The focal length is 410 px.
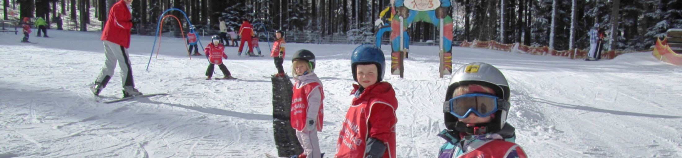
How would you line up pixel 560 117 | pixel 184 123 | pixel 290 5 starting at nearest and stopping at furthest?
pixel 184 123, pixel 560 117, pixel 290 5

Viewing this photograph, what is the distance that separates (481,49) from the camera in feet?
77.5

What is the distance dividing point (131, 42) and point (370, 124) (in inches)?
925

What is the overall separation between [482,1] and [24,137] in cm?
4482

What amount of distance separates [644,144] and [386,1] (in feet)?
143

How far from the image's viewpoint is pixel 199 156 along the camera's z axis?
4203 millimetres

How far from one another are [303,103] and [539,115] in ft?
15.1

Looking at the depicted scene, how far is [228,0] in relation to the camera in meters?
38.4

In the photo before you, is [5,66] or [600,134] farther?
[5,66]

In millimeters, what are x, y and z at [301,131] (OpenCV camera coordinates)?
(-352, 473, 3721)

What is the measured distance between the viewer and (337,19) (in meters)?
54.4

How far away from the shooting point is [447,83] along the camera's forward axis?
9109 millimetres

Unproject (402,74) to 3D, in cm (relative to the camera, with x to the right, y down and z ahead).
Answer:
(148, -10, 998)

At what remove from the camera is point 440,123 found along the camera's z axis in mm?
6141

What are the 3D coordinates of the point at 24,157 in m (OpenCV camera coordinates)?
(-2.93, 0.73, 3.84)

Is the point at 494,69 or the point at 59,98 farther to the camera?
the point at 59,98

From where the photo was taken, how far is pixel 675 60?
13727mm

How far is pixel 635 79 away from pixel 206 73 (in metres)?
10.7

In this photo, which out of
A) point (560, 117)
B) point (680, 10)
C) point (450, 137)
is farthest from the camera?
point (680, 10)

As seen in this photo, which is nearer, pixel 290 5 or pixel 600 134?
pixel 600 134

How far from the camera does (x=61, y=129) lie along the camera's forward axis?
4930mm

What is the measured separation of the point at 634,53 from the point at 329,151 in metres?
17.6

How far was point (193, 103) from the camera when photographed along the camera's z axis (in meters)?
7.07
